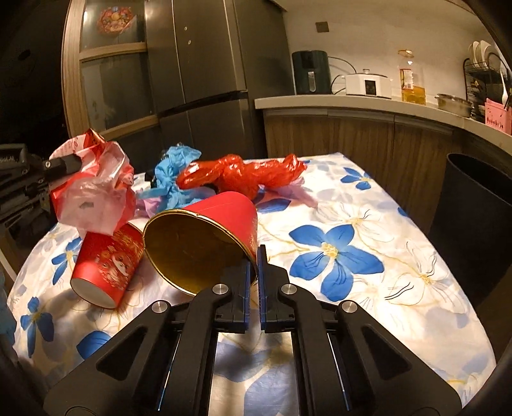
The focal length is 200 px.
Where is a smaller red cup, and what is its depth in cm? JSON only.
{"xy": [106, 266], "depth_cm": 12.5}
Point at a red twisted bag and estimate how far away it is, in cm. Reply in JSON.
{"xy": [240, 174], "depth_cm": 23.5}
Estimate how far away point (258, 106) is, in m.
0.843
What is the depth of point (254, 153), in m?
0.916
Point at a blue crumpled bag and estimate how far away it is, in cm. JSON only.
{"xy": [176, 179], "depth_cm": 22.3}
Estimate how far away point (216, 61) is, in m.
0.699
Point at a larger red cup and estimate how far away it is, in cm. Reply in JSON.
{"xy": [205, 237], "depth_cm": 16.1}
